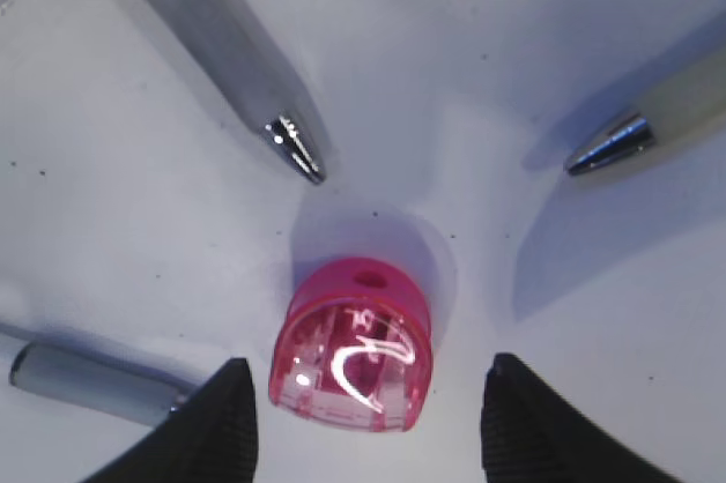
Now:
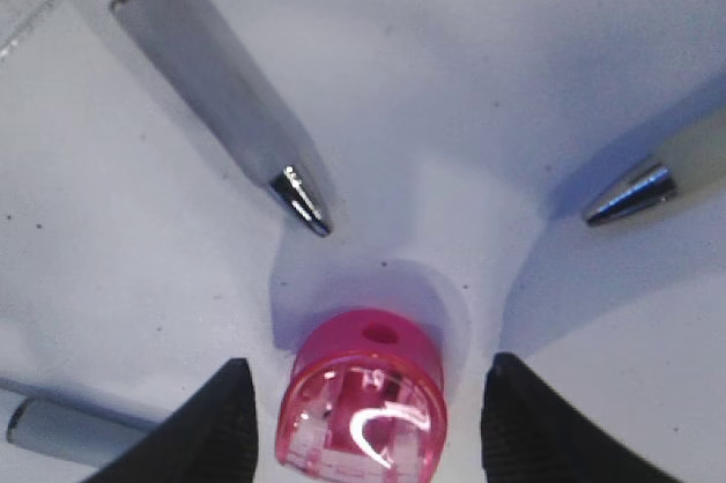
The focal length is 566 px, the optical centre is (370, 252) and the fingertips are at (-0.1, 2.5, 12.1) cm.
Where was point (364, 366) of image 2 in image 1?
[353, 308]
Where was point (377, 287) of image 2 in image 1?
[368, 234]
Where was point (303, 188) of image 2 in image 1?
[300, 139]
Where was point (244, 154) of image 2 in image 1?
[242, 101]
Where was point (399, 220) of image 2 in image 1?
[390, 169]
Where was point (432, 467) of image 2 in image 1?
[418, 408]
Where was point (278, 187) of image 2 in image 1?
[275, 136]
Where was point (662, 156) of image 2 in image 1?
[641, 106]
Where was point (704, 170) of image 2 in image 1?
[681, 120]
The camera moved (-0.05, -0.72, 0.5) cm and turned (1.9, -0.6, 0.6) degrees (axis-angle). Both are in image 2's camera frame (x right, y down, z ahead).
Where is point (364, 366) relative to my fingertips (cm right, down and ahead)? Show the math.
In image 1: (353, 308)
Lens distortion: small
Without the rotation = (353, 308) rotated by (-1.9, 0.6, -0.6) degrees = (360, 327)
Disparity in y = 327 − 366 = -39 px
Pixels from centre = 327 − 252 = 75 px
Depth = (focal length × move down − pixels from centre × move ahead) ÷ disparity = (566 × (-0.72) − 75 × 0.5) ÷ (-39) = (-407.52 − 37.5) ÷ (-39) = -445.02 ÷ (-39) = 11.4 cm
Right of the camera = (x − centre x) × depth ÷ focal length = (364 − 370) × 11.4 ÷ 566 = -0.1 cm
Down from the camera = (y − centre y) × depth ÷ focal length = (366 − 252) × 11.4 ÷ 566 = 2.3 cm
Offset = (right, down, depth) − fingertips = (-0.1, 2.3, 11.4) − (-0.1, 2.5, 12.1) = (0.0, -0.2, -0.7) cm
Is that point where the fingertips would close? yes
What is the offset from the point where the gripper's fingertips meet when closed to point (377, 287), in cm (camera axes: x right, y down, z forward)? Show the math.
In image 1: (368, 234)
Lens distortion: small
Without the rotation = (368, 234) rotated by (-1.9, 0.6, -0.6) degrees = (374, 253)
Disparity in y = 253 − 287 = -34 px
Pixels from centre = 253 − 252 = 1 px
Depth = (focal length × move down − pixels from centre × move ahead) ÷ disparity = (566 × (-0.72) − 1 × 0.5) ÷ (-34) = (-407.52 − 0.5) ÷ (-34) = -408.02 ÷ (-34) = 12.0 cm
Right of the camera = (x − centre x) × depth ÷ focal length = (377 − 370) × 12.0 ÷ 566 = 0.1 cm
Down from the camera = (y − centre y) × depth ÷ focal length = (287 − 252) × 12.0 ÷ 566 = 0.7 cm
Offset = (right, down, depth) − fingertips = (0.1, 0.7, 12.0) − (-0.1, 2.5, 12.1) = (0.2, -1.8, -0.1) cm
Is that point where the fingertips would close? maybe
